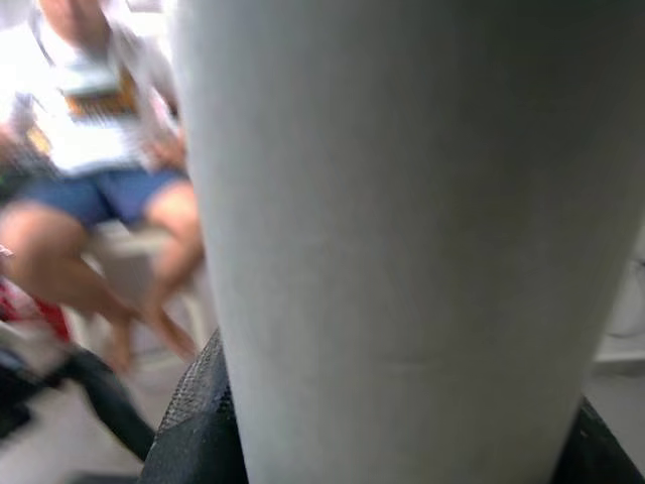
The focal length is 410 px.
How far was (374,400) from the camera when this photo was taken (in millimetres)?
60

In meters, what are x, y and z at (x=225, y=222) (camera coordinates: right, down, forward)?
(-0.014, -0.002, 0.059)

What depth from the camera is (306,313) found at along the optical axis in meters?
0.057

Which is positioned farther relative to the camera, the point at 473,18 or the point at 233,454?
the point at 233,454

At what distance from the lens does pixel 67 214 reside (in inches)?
37.31

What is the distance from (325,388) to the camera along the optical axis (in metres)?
0.060

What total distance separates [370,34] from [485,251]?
29 millimetres

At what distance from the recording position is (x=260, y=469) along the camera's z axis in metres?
0.065

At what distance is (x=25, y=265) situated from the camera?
869 mm

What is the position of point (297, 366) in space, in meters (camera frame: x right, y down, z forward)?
(-0.004, 0.019, 0.060)

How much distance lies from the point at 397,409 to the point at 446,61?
48 millimetres

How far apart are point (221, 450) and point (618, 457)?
0.061m

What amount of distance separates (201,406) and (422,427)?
0.114 feet

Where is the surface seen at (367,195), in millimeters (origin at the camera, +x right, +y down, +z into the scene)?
(5, -5, 50)

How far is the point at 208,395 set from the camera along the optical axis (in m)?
0.066

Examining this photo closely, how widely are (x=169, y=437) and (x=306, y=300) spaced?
3.1 cm

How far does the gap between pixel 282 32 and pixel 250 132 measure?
1.2cm

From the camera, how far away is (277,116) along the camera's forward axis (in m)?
0.049

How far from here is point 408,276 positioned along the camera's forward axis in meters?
0.053
